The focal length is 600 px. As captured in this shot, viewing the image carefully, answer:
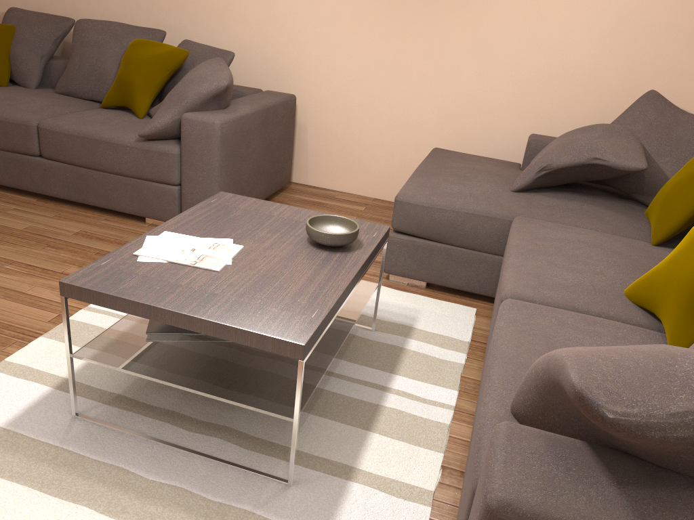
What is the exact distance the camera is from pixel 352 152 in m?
4.81

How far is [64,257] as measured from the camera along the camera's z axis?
3.34 meters

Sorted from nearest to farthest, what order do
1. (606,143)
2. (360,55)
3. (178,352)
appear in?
(178,352)
(606,143)
(360,55)

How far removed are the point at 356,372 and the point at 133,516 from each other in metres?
1.10

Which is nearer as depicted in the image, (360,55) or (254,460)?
(254,460)

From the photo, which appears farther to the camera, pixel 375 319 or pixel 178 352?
pixel 375 319

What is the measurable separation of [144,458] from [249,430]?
0.37m

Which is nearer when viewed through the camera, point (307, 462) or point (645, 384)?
point (645, 384)

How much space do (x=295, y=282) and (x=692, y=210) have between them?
6.47ft

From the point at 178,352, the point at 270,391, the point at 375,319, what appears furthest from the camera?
the point at 375,319

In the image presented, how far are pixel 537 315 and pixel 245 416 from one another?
3.75 feet

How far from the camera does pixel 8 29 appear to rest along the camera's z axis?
15.5 feet

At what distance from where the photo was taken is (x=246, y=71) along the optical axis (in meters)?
4.82

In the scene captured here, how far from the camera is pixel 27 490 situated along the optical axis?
1862 millimetres

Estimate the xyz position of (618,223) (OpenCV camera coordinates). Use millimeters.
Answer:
(1412, -192, 3127)

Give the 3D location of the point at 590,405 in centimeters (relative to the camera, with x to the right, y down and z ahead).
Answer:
(39, 23, 97)

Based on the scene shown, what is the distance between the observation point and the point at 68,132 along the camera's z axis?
3.77 m

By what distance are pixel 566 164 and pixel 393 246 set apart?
1.02m

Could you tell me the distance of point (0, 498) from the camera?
182 cm

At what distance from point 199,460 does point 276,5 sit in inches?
143

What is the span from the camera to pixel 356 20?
14.5 ft

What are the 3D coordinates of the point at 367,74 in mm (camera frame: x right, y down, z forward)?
(157, -1404, 4552)

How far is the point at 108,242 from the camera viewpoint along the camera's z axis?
3576 millimetres
